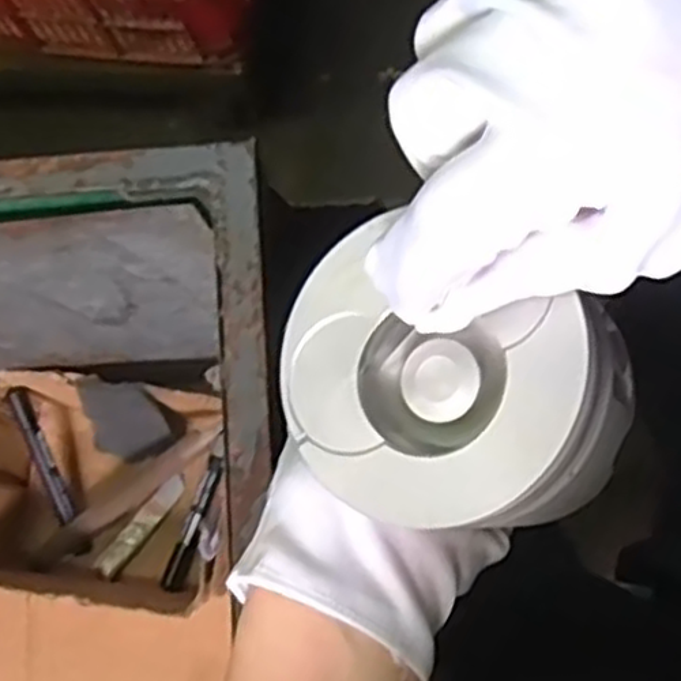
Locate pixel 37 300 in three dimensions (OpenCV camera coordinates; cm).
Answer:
(-18.7, -2.3, 57.3)

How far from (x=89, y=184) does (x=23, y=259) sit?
0.08m

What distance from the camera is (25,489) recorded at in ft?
2.47

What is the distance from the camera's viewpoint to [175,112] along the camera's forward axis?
3.727 ft

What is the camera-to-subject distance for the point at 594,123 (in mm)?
170

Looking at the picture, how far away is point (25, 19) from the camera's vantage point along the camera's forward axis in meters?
1.02

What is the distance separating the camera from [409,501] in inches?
9.59

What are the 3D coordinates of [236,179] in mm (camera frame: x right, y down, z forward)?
(-49, -77, 441)

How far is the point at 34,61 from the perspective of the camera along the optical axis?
1074 millimetres

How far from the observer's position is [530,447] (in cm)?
23.6

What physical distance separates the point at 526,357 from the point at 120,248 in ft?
1.04

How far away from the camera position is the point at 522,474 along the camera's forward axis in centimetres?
23.6

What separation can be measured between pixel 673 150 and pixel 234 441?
275mm

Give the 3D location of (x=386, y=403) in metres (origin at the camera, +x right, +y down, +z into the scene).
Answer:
(0.015, 0.020, 0.271)

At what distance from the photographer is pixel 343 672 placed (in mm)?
265
